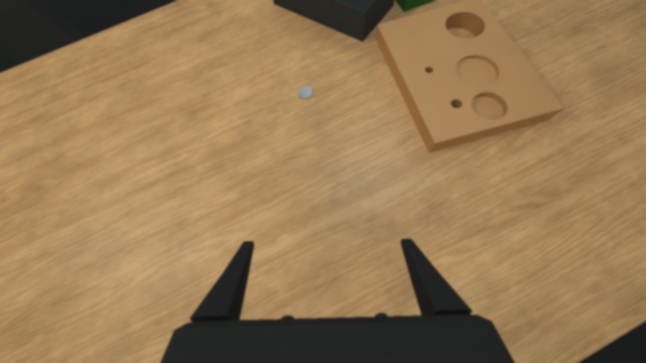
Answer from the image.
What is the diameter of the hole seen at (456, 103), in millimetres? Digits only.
14
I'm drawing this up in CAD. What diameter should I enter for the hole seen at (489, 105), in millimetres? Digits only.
42
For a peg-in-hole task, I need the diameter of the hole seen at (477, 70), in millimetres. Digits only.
54
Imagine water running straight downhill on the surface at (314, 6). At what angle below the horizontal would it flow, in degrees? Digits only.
90
